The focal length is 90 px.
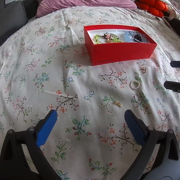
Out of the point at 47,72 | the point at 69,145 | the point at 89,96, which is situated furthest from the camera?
the point at 47,72

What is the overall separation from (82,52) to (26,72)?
6.30 inches

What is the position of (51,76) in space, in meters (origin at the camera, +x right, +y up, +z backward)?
(-0.083, 0.027, -0.167)

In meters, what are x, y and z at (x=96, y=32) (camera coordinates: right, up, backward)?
(0.017, 0.146, -0.180)

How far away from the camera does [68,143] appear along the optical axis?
117 mm

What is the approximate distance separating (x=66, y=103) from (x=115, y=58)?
0.14 m

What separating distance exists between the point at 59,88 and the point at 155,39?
0.42 m

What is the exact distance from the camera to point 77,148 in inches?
4.50

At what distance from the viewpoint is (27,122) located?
0.413 feet

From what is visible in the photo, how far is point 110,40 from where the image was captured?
170 millimetres

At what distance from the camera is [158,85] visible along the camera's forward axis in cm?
15.8

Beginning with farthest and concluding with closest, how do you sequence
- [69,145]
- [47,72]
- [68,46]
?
[68,46] → [47,72] → [69,145]

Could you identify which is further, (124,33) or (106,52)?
(124,33)

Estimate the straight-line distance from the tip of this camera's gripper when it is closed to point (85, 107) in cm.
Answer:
1.4

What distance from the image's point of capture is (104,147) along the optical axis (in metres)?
0.11

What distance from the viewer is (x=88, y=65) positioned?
0.595ft

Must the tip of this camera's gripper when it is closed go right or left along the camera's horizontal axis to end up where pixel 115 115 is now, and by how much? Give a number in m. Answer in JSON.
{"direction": "right", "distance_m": 0.044}

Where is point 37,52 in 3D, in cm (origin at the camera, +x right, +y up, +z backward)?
(-16.4, 11.5, -20.8)

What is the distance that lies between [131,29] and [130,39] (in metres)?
0.07

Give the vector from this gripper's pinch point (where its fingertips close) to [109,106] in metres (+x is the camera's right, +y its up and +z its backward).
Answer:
(0.034, 0.002, -0.014)

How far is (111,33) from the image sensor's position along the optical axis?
18.2cm

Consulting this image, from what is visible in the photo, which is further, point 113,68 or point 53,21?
point 53,21

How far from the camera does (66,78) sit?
163mm

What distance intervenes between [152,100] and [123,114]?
0.08m

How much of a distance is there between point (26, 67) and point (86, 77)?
0.18 meters

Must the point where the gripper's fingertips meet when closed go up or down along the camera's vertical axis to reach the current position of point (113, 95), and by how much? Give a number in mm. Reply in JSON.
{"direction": "up", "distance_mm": 20}
